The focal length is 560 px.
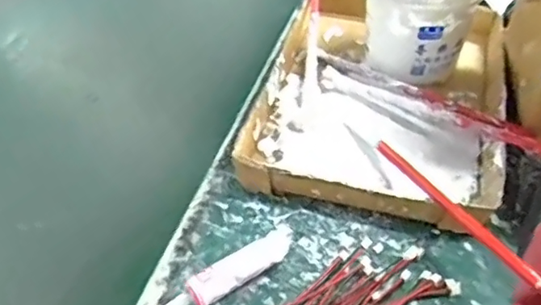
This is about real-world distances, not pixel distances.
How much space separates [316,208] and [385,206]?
0.207ft

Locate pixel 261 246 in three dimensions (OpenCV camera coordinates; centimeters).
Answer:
(-0.8, 8.0, 47.9)

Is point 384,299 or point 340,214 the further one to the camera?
point 340,214

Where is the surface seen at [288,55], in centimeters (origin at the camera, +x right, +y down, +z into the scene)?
(2.2, -11.7, 67.5)

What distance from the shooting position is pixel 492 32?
68.7 centimetres

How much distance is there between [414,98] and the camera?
58.6 cm

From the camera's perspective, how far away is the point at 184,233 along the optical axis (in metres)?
0.515

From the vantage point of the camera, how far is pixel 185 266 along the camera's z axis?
1.591 ft

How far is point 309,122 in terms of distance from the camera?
60.2 centimetres

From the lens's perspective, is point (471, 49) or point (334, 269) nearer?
point (334, 269)

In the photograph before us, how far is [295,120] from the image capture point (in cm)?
60.3

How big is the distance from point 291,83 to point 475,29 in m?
0.235

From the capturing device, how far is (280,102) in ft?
2.040

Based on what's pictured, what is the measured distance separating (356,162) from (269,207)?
0.345 ft

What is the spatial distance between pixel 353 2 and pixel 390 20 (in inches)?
5.26

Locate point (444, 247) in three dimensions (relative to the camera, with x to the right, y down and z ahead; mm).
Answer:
(148, 81, 486)

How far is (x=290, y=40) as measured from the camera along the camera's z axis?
2.214 feet

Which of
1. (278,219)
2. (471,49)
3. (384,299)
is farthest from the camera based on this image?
(471,49)

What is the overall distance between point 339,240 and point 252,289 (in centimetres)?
8.9

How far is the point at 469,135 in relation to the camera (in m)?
0.551

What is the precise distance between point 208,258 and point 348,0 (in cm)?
38.4

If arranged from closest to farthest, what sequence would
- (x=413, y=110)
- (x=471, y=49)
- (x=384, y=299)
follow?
1. (x=384, y=299)
2. (x=413, y=110)
3. (x=471, y=49)

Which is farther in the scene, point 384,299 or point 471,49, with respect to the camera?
point 471,49
